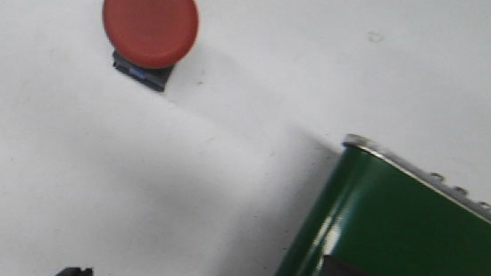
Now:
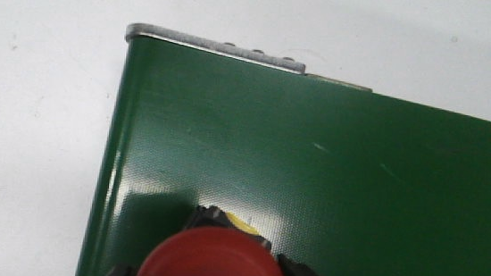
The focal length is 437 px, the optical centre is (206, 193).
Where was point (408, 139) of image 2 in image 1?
out of view
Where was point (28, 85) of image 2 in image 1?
[202, 123]
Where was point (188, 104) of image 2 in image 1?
[387, 225]
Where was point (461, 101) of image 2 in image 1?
out of view
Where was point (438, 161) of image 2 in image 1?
out of view
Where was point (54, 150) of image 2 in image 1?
[209, 191]
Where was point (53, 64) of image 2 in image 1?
[231, 109]
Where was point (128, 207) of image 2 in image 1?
out of view
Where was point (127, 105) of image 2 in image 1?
[332, 211]
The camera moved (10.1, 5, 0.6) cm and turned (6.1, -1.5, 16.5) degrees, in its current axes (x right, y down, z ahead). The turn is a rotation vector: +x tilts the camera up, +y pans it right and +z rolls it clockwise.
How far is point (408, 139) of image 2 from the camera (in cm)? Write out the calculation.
In image 1: out of view, so can't triangulate
Estimated depth ~ 20.3 cm
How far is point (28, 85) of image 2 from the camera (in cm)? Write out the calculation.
In image 1: (202, 123)
Lens distortion: small
Corrected for the turn = (202, 123) rotated by (-6.1, 1.5, -16.5) degrees = (200, 172)
Shift in x = 200 - 28 = 172 px
Pixels from centre = 200 - 206 = -6 px
Depth = (focal length * move right - pixels from centre * move ahead) / shift = (437 * 10.1 - (-6) * 0.6) / 172 = (4413.7 - (-3.6)) / 172 = 4417.3 / 172 = 25.7 cm
